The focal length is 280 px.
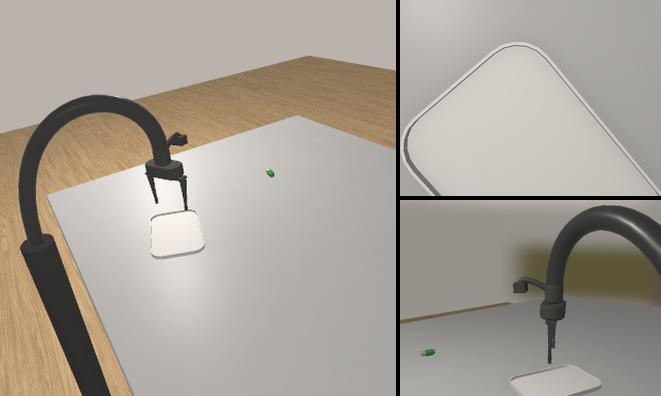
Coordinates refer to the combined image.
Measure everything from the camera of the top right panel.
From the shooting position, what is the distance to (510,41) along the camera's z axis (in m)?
0.220

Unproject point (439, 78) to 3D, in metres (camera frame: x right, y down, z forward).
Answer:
(-0.072, -0.016, 0.221)

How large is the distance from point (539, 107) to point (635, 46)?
3.59 inches

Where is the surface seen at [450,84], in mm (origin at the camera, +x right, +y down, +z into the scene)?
(-64, -11, 222)

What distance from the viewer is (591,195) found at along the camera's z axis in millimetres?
231

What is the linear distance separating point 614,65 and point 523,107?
8.1 centimetres

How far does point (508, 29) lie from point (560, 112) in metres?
0.077

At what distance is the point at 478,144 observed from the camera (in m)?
0.224

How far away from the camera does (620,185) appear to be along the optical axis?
0.757ft

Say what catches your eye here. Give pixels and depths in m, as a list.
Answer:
- tray [522,145]: 0.225 m

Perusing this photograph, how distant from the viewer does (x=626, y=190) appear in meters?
0.231

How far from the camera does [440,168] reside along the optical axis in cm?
22.5

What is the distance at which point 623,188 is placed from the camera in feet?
0.758

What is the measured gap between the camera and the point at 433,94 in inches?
8.74

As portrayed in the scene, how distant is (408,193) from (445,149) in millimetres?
49
